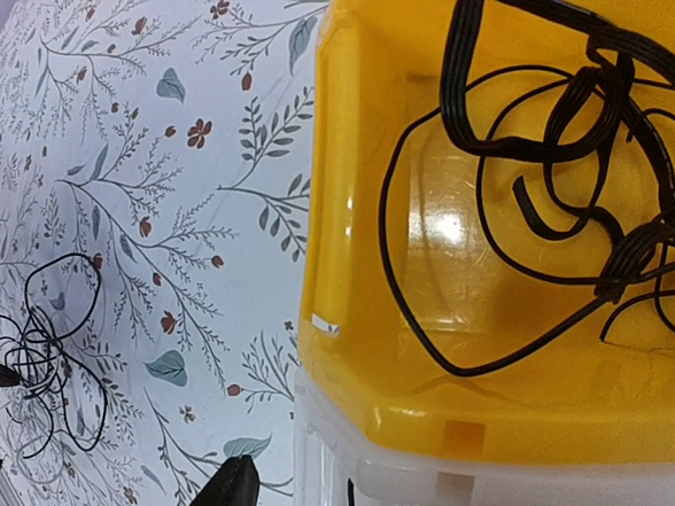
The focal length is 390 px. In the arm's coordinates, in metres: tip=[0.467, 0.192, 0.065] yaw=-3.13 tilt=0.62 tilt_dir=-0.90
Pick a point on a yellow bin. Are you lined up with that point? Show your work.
Yellow bin: pixel (383, 65)
Going straight down, the gripper lands at: (388, 410)
Error right in the image ≈ 0.011 m
Error up in the image ≈ 0.121 m
Image right, in the arm's axes = (cos(yaw), sin(yaw)) = (cos(-3.13), sin(-3.13)) = (-1.000, -0.012)
Image up, in the arm's axes = (-sin(yaw), cos(yaw)) = (0.012, -1.000)
Move = error right × image right + error up × image up = 0.011 × (-1.000, -0.012) + 0.121 × (0.012, -1.000) = (-0.010, -0.121) m
New position = tip + move = (0.467, 0.192) + (-0.010, -0.121) = (0.457, 0.071) m
Distance to move = √((-0.010)² + (-0.121)²) = 0.121 m
Lined up (within 0.02 m)? 0.121 ≥ 0.02, so no
